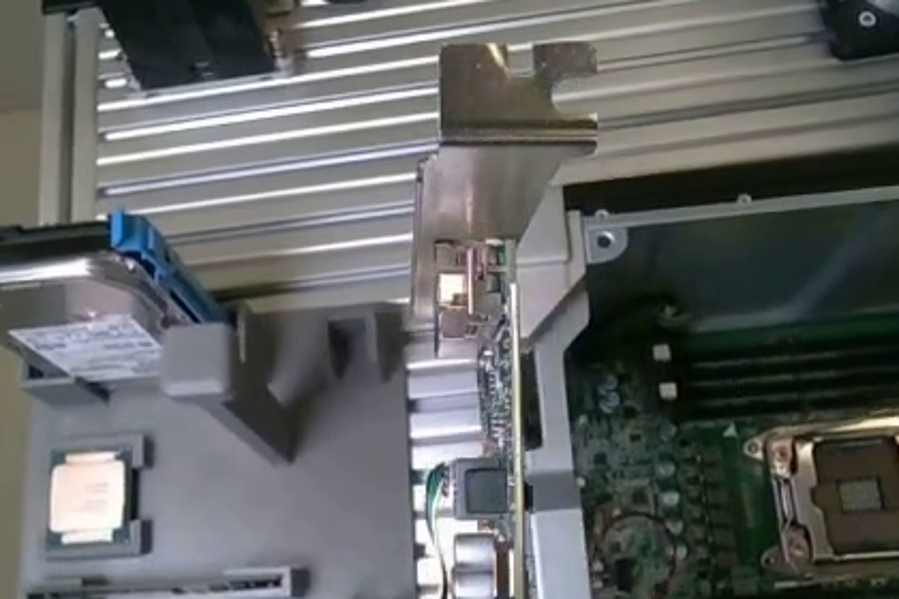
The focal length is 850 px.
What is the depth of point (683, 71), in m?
0.502
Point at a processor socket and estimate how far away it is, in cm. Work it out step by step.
Location: (863, 486)
Edges: (853, 422), (875, 573)
Size in pixels = √((875 − 853)² + (573 − 422)²) = 153 px
Actual size ≈ 7.4 cm
Distance from the camera = focal length × actual size ÷ size in pixels = 850 × 7.4 ÷ 153 = 41.1 cm
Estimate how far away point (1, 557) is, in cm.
137.7
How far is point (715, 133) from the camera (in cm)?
48.9
